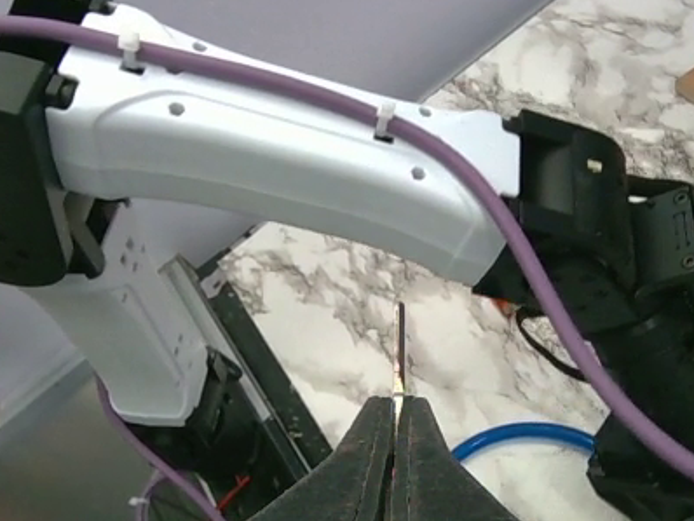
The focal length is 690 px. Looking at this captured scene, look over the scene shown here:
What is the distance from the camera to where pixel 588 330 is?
31.8cm

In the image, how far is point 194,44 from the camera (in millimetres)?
296

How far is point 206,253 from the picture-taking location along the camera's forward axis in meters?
0.862

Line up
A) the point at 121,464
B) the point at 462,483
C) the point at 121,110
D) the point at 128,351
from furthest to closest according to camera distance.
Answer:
the point at 121,464, the point at 128,351, the point at 121,110, the point at 462,483

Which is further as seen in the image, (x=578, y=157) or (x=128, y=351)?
(x=128, y=351)

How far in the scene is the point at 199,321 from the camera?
77.1 cm

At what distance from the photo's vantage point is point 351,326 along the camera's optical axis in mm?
666

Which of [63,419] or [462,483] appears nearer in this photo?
[462,483]

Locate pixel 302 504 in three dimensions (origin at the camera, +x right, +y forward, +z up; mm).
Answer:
(-6, 87, -31)

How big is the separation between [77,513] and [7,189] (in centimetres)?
49.8

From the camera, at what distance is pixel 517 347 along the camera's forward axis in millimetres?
571

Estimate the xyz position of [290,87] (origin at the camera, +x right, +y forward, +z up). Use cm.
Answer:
(-2.2, 28.2, 6.8)

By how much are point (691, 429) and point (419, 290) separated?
0.340m

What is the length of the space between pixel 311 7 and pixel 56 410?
518mm

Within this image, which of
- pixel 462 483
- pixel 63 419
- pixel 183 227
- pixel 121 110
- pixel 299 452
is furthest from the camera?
pixel 183 227

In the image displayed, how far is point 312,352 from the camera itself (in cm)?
67.0

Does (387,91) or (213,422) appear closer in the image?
(213,422)

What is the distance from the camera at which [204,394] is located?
52.9 centimetres

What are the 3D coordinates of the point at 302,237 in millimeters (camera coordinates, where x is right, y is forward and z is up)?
(-47, 771, 24)

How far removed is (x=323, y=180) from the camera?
0.901ft

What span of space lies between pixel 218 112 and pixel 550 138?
0.138m

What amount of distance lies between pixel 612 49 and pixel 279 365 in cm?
48.7

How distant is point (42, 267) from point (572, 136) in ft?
0.796
